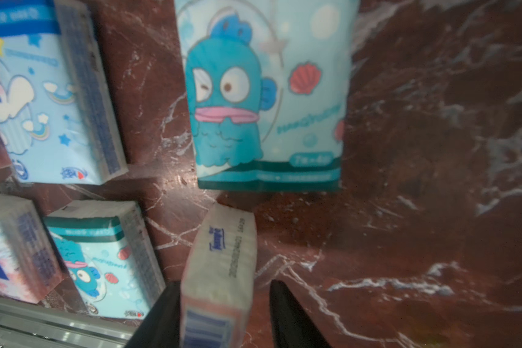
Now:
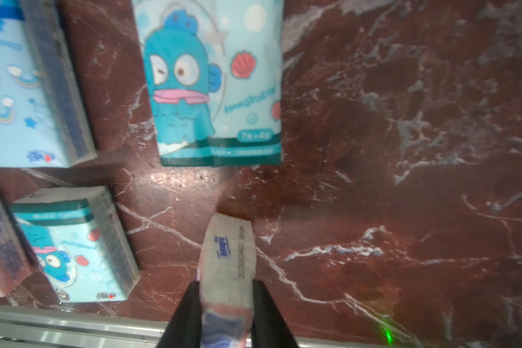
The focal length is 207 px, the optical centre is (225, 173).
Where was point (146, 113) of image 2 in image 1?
[180, 127]
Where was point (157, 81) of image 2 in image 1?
[199, 97]
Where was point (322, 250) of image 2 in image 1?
[374, 283]
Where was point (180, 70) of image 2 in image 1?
[228, 85]
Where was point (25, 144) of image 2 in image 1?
[59, 160]
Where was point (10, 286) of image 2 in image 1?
[43, 292]
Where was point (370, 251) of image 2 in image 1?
[435, 289]
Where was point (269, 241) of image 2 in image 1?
[310, 269]
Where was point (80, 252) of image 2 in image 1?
[110, 269]
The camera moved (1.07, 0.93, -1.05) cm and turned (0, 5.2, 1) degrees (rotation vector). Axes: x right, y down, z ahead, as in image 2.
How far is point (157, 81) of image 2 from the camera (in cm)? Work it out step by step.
Match in image 1: (199, 97)
Lens distortion: small, but non-square pixels can throw off triangulation
Estimated depth: about 7.8 cm
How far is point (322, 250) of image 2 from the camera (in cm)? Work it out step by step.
Match in image 1: (374, 283)
Lens distortion: small, but non-square pixels can throw off triangulation
Estimated depth: about 13.1 cm
